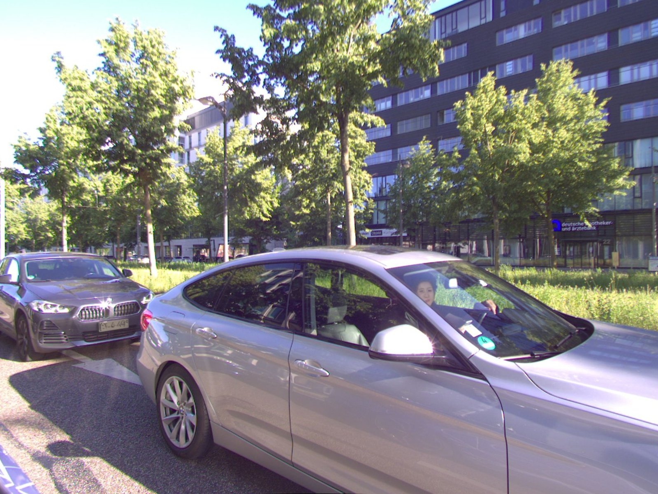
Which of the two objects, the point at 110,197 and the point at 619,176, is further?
the point at 110,197

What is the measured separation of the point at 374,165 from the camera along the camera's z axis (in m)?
52.8

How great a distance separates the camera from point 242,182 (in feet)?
96.2

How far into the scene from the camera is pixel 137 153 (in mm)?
15038

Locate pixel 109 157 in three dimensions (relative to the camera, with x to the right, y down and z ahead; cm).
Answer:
(-872, -345, 1603)

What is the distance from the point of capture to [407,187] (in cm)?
3150

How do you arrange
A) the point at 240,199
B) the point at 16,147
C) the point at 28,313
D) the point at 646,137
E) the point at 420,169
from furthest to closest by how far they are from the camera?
the point at 646,137 → the point at 420,169 → the point at 240,199 → the point at 16,147 → the point at 28,313

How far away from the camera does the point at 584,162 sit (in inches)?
1073

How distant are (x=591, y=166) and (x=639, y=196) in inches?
625

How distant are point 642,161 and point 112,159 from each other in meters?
40.7

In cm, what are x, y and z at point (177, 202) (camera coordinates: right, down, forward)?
(-1388, -399, 3722)

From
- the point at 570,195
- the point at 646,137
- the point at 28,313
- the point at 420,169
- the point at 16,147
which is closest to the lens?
the point at 28,313

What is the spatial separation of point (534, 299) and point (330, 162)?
71.4ft

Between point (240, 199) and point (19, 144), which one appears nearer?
point (19, 144)

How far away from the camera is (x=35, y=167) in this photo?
72.1ft

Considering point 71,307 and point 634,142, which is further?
point 634,142

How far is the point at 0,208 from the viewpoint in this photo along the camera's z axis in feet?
111

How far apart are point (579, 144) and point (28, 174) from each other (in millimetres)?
31462

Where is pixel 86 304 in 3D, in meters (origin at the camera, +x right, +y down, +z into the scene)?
(-3.31, 0.77, 5.49)

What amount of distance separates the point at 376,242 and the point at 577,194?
1085 inches

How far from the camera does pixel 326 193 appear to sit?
2581 cm

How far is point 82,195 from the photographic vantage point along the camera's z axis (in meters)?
21.9

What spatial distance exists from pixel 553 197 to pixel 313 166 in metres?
15.2
